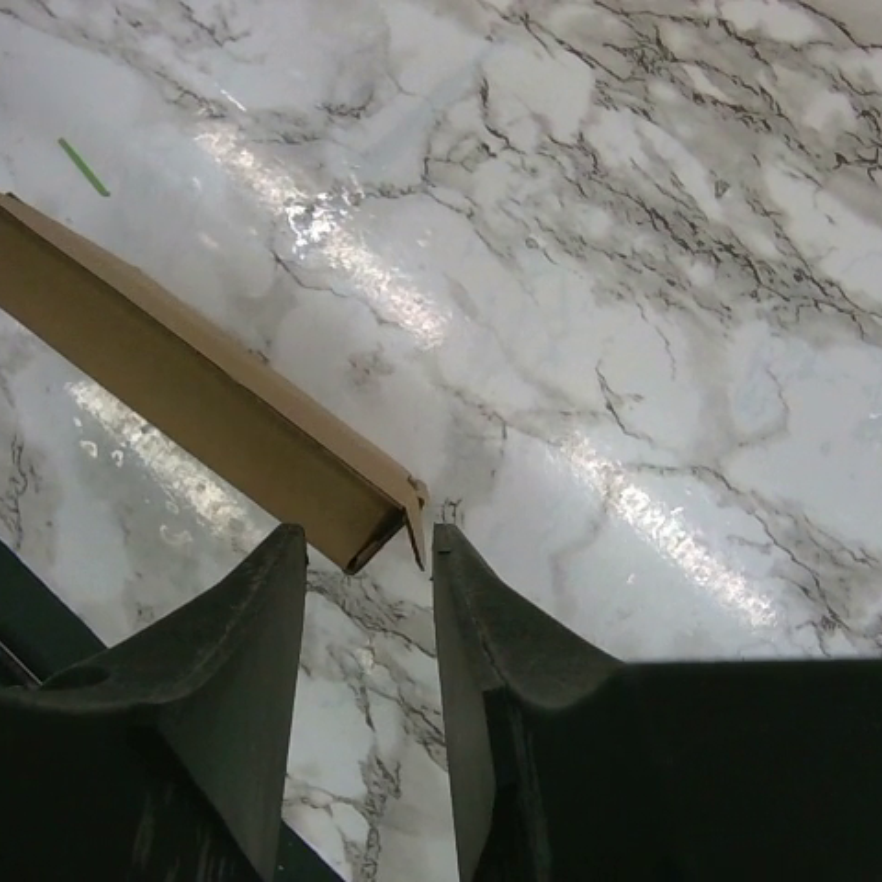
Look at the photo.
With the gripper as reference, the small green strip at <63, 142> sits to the left.
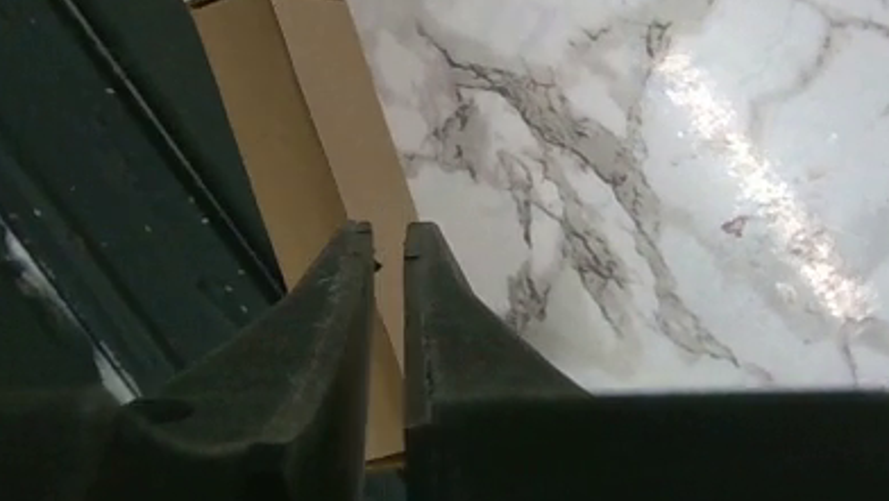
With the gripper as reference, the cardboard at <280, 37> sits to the left.
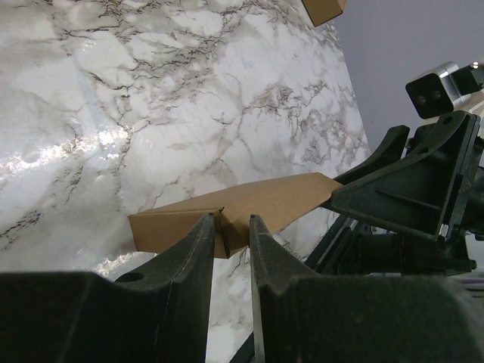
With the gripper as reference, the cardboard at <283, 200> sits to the right.
